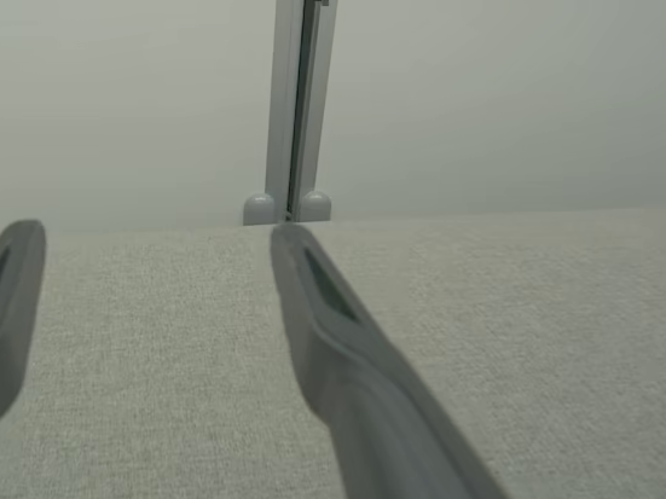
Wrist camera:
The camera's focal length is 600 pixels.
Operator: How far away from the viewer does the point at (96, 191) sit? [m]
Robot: 0.688 meters
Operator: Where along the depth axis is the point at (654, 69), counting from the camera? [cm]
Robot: 79.8 centimeters
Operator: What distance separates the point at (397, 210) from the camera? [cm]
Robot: 81.7 centimeters
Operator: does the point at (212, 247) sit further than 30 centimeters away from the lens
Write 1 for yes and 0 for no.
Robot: 1
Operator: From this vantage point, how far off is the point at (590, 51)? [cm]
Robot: 76.3 centimeters
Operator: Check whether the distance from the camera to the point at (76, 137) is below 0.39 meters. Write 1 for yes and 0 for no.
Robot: 0
